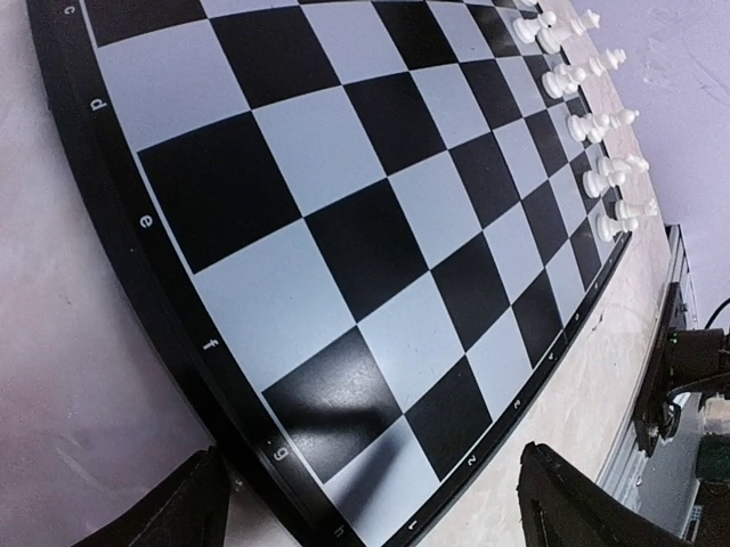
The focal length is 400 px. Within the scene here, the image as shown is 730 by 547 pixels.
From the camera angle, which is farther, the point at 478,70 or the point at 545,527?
the point at 478,70

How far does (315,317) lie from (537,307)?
0.107 meters

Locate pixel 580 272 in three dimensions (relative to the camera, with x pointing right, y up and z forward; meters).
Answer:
(0.113, 0.001, 0.194)

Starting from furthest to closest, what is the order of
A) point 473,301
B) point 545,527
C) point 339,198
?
point 473,301
point 339,198
point 545,527

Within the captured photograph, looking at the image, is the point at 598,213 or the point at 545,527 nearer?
the point at 545,527

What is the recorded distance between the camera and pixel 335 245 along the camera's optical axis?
4.19 inches

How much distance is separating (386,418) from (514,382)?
66mm

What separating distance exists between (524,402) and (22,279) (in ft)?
0.575

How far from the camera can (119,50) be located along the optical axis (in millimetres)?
75

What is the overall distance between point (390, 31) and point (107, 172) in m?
0.110

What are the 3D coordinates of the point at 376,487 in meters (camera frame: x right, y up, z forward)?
(0.003, -0.061, 0.105)

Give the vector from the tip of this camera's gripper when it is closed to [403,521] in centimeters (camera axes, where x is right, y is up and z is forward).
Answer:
(1.0, -2.6, 1.5)

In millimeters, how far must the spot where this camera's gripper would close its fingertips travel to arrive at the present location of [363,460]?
10

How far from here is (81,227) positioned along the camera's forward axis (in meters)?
0.082

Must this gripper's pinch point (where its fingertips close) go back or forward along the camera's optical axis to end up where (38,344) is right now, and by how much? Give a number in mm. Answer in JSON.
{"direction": "back", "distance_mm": 21}

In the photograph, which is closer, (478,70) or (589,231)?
(478,70)

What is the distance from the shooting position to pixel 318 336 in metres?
0.101

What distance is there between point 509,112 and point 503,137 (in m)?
0.019

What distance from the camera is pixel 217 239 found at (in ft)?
0.289

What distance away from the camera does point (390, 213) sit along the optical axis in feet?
0.391

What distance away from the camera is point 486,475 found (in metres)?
0.156

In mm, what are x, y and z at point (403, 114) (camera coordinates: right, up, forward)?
(12, 54, 128)

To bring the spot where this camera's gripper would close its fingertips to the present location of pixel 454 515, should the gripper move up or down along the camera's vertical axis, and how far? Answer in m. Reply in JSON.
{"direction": "down", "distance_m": 0.049}

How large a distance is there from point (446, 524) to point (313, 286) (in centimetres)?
11.6

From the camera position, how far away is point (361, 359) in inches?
4.21

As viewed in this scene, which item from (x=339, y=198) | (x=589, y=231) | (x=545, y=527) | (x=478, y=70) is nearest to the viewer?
(x=545, y=527)

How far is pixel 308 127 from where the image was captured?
0.345 ft
